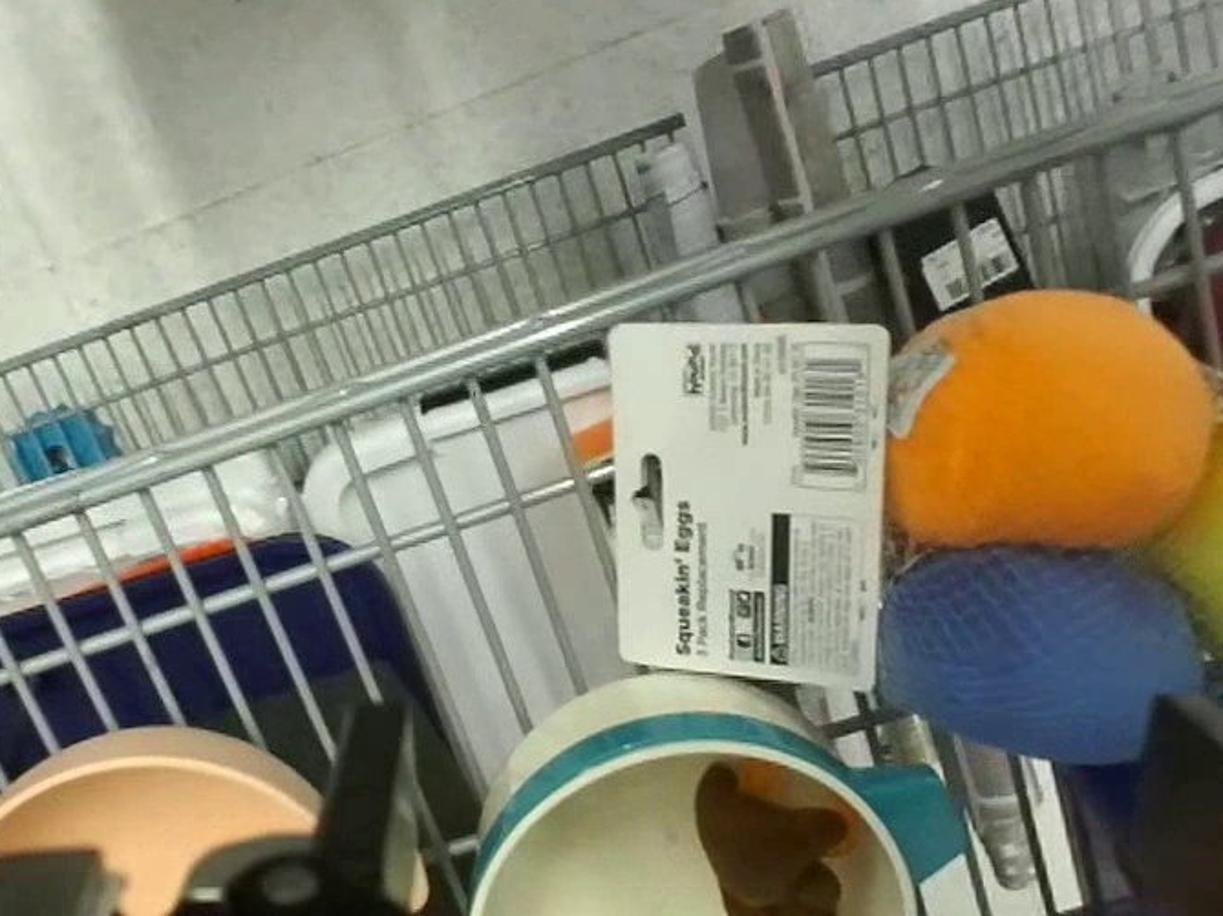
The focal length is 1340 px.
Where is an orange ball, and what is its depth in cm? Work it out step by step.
Location: (1052, 447)
Edges: (1048, 545), (1052, 291)
Size in pixels = √((1052 − 1048)² + (545 − 291)²) = 254 px
True size ≈ 6.4 cm
Depth = focal length × true size ÷ size in pixels = 1340 × 6.4 ÷ 254 = 33.8 cm
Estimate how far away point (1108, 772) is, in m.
0.377
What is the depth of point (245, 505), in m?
0.800
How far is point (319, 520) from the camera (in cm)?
82.0
